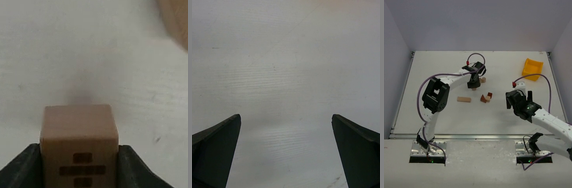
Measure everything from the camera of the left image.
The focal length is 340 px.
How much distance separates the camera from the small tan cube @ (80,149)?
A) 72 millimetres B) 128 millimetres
B
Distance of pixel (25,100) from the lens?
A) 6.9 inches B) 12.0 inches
A
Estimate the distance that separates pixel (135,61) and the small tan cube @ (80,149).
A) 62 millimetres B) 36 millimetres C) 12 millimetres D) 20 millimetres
A
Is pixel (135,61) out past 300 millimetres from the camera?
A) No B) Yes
A
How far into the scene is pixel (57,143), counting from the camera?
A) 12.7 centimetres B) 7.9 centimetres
A
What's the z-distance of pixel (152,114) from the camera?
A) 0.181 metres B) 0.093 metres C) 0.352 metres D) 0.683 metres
A
